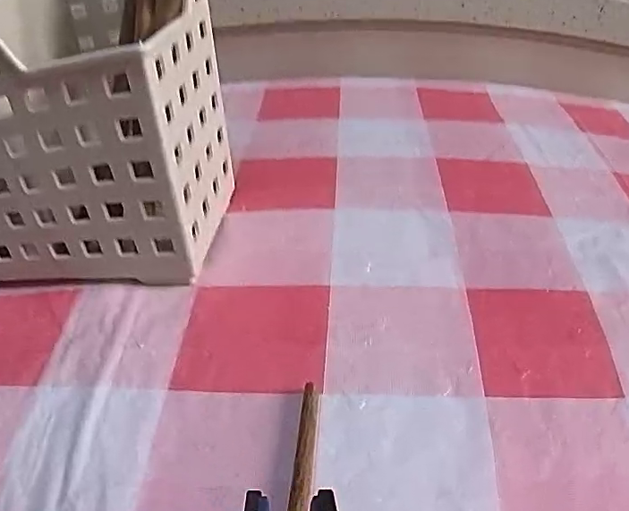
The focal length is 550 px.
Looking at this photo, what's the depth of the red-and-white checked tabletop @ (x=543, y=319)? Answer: Estimated at 209 mm.
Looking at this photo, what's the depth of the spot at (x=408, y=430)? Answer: Estimated at 171 mm.
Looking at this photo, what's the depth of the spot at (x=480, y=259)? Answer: Estimated at 240 mm.
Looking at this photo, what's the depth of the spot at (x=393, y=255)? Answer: Estimated at 244 mm.
